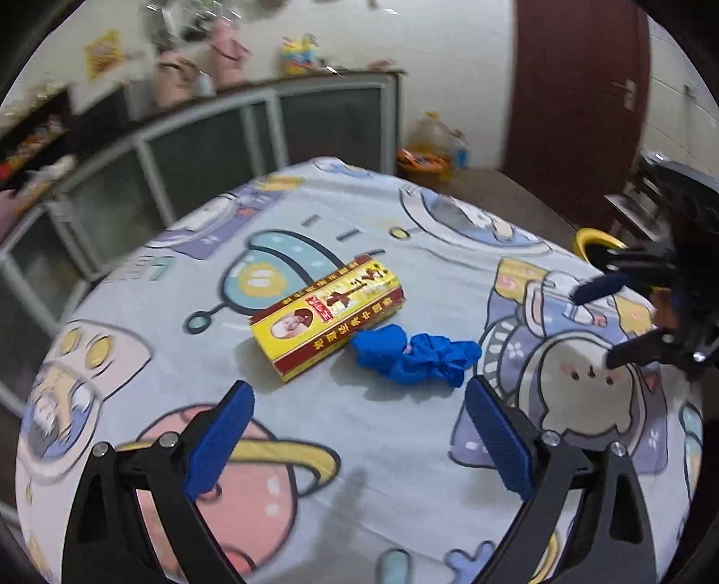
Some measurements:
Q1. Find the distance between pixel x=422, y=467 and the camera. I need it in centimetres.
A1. approximately 15.6 cm

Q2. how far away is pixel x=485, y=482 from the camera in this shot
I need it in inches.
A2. approximately 5.7 in

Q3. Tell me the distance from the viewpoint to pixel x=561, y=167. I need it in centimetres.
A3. approximately 126.3 cm

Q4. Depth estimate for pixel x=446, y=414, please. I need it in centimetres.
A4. approximately 18.1 cm

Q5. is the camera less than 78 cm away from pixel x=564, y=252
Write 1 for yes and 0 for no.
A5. 1

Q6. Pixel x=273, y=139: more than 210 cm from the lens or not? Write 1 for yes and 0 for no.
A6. 0

